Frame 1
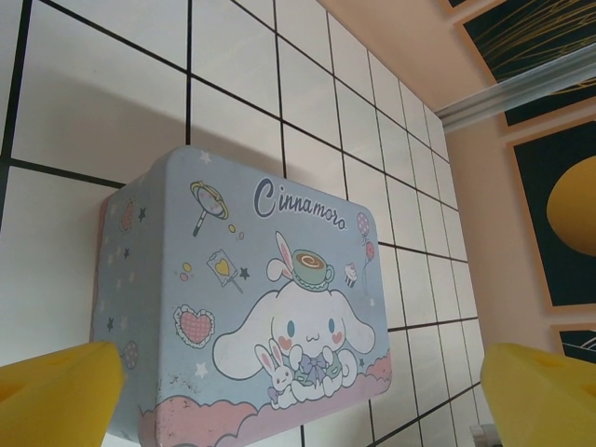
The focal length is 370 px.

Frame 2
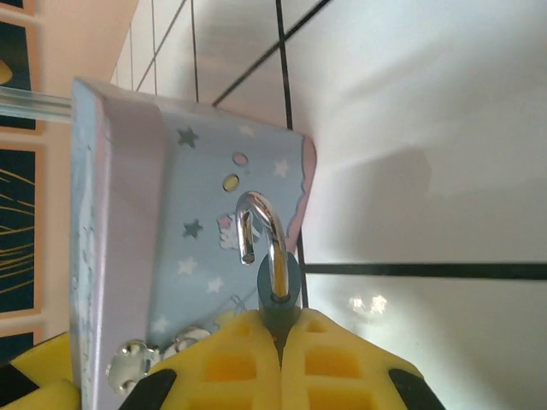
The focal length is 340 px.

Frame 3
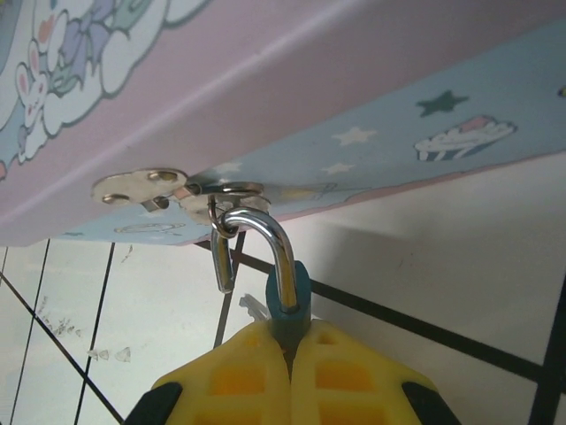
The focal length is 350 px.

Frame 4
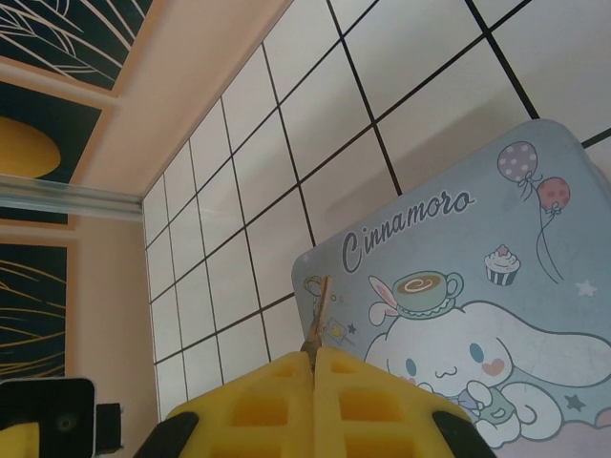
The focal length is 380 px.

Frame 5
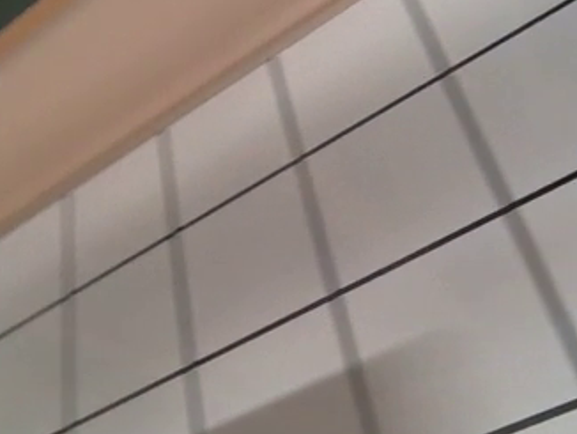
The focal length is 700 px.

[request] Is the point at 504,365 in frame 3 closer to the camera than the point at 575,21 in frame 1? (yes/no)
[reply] Yes
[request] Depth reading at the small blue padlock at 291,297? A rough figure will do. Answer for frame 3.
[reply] 3 inches
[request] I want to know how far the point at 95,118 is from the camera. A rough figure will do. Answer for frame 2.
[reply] 4 inches
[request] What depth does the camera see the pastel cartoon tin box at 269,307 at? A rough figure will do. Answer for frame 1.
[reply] 7 inches
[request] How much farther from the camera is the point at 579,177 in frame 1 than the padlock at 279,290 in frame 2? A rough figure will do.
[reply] 22 inches
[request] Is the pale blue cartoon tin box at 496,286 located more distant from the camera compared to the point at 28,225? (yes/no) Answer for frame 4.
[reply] No
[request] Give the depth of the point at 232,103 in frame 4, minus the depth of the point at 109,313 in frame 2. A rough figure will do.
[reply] 15 inches
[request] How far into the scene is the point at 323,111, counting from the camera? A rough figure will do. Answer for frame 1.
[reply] 16 inches
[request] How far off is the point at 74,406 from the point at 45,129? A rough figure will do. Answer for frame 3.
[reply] 8 inches
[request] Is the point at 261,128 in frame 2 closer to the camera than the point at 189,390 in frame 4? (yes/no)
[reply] Yes
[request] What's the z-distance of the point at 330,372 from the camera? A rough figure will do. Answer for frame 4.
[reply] 3 inches
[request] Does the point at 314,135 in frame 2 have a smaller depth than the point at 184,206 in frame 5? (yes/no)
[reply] Yes
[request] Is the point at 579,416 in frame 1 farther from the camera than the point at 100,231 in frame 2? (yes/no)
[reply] No
